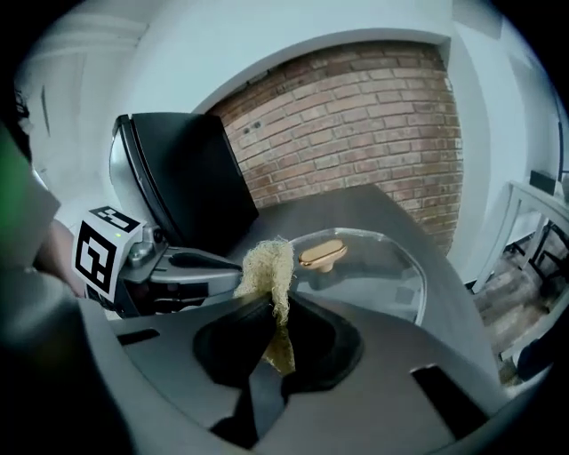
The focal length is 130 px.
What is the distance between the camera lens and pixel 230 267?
16.1cm

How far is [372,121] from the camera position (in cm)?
44.6

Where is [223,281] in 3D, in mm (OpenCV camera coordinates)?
(-67, 65, 138)

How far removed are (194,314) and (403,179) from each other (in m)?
0.836

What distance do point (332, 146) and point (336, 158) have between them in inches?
2.48

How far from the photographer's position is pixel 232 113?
1.949ft

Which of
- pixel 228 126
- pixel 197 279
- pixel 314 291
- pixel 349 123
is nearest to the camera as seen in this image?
pixel 197 279

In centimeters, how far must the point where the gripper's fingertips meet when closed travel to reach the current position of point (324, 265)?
10.5

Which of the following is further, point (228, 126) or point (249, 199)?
point (228, 126)

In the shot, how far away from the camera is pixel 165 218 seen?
0.266 m

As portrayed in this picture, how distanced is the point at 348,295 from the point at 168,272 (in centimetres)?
23.5

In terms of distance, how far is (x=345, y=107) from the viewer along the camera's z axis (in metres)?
0.456

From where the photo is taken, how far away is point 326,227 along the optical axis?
382 mm

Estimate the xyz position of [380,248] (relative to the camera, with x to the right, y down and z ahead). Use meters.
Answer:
(0.195, 0.048, 0.233)

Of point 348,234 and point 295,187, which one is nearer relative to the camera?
point 348,234

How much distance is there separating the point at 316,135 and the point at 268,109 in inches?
10.75

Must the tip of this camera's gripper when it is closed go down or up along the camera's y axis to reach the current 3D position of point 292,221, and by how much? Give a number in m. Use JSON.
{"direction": "up", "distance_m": 0.063}

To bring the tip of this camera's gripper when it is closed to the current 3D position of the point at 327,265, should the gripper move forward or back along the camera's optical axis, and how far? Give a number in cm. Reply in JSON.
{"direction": "forward", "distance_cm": 8.2}

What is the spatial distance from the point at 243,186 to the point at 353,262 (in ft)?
1.591

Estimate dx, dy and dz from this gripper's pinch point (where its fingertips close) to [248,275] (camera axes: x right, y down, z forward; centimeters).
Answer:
(-2.5, -0.5, 1.3)

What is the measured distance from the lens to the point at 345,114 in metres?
0.470

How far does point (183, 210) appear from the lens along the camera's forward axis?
0.309m

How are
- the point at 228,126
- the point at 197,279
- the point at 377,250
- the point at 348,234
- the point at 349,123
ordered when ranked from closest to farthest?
the point at 197,279
the point at 377,250
the point at 348,234
the point at 349,123
the point at 228,126

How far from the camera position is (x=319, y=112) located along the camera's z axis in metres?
0.500

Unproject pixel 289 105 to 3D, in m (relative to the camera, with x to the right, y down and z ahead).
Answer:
(0.032, -0.570, 0.516)

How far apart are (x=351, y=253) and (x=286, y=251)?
19.5 cm

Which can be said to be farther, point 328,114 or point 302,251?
point 328,114
